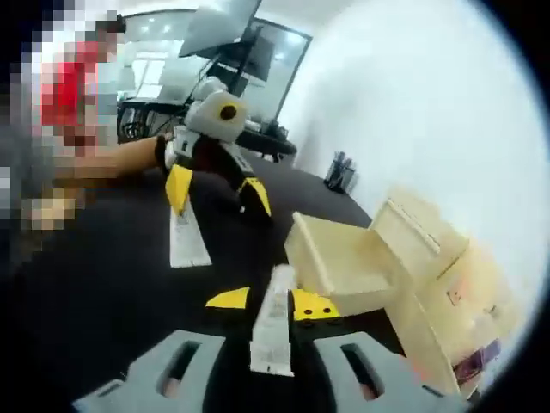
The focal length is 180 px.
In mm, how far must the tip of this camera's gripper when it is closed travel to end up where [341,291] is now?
53

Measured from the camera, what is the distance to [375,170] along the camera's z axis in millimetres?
539

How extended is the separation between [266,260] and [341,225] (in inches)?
4.69

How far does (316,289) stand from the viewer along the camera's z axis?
15.5 centimetres

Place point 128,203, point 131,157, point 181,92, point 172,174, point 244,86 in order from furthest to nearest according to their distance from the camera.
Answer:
1. point 181,92
2. point 244,86
3. point 131,157
4. point 128,203
5. point 172,174

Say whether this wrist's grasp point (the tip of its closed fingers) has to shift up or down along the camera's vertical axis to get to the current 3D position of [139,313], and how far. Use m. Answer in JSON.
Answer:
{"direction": "down", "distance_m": 0.035}

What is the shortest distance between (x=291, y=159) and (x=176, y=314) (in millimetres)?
1333

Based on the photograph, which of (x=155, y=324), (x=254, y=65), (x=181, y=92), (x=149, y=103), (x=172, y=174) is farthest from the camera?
(x=181, y=92)

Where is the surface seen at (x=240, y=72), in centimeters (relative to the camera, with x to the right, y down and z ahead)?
(-19.0, -77.3, 83.8)

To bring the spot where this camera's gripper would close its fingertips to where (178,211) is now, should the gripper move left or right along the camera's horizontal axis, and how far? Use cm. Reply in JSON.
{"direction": "left", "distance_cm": 9.2}

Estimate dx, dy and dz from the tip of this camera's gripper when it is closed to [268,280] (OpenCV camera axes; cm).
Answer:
(-1.6, 3.0, 6.6)

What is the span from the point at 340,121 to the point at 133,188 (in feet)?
2.983

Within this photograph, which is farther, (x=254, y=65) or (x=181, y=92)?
(x=181, y=92)

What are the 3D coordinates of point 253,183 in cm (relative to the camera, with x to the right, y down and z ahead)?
(-2.3, -2.7, 22.2)

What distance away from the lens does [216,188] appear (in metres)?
0.332

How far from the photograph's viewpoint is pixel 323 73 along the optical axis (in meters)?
1.126

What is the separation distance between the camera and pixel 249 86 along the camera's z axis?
2.014m

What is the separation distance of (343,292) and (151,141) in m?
0.336

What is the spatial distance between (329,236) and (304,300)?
0.449 ft

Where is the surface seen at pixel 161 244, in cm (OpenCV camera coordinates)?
(-12.7, 4.4, 17.5)

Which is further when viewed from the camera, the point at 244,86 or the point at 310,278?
the point at 244,86

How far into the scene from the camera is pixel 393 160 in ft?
1.531

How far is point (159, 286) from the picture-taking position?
134mm

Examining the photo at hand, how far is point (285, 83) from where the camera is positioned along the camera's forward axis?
2.018 metres

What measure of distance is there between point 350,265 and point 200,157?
0.237m

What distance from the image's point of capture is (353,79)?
73.0cm

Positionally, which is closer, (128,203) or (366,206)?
(128,203)
